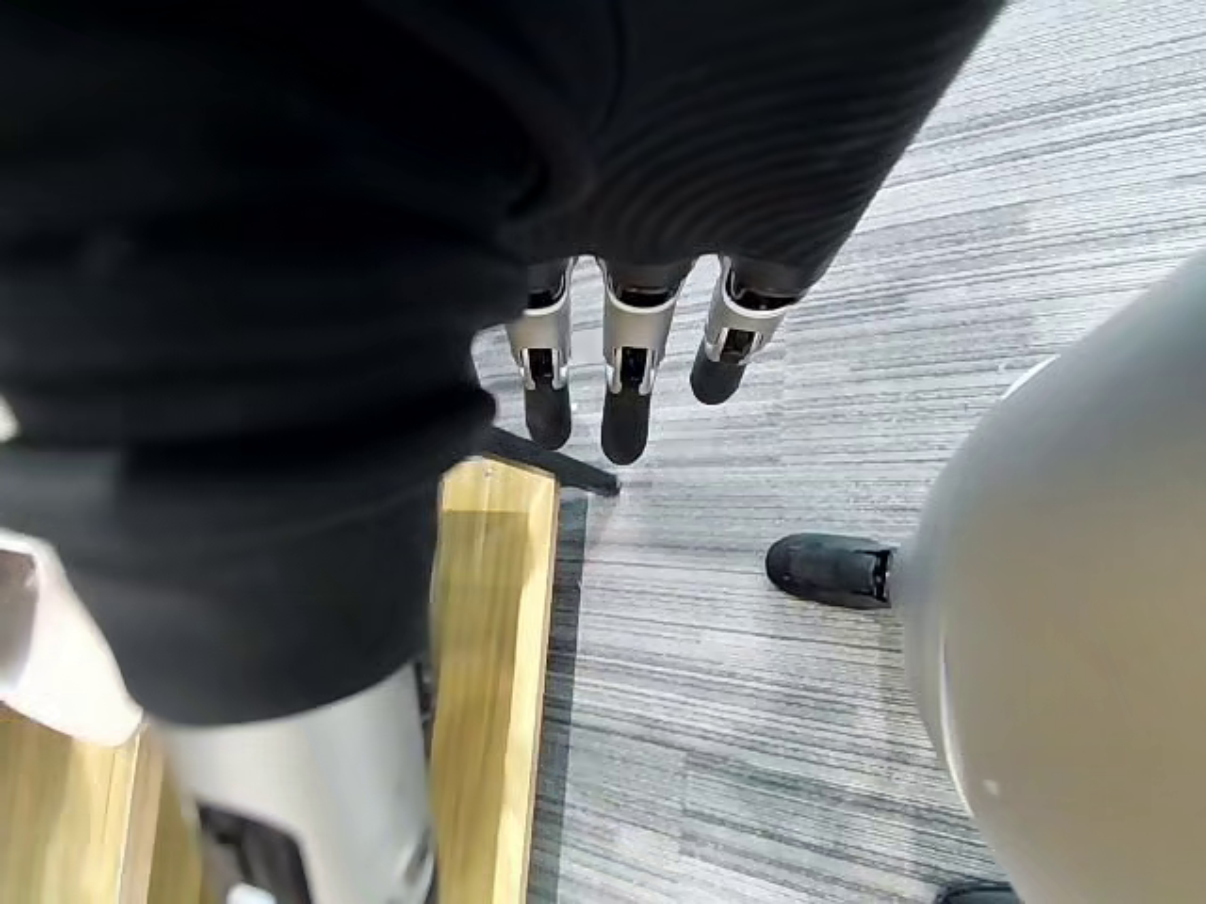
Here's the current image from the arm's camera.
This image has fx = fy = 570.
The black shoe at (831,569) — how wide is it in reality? 0.062 m
